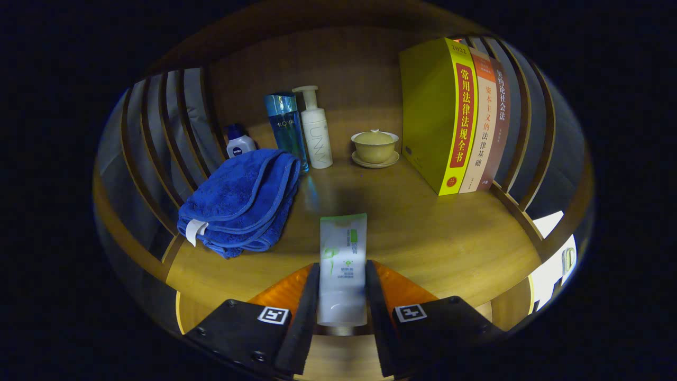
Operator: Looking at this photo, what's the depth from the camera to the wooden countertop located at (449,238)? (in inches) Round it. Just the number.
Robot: 7
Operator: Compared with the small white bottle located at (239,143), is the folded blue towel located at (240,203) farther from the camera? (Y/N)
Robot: N
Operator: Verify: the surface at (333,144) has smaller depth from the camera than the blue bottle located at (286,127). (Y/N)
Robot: N
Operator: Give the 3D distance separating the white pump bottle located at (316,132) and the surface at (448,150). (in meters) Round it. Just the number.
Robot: 0.26
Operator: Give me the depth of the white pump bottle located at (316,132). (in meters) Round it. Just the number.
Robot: 0.34
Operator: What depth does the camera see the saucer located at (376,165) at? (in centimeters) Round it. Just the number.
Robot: 34
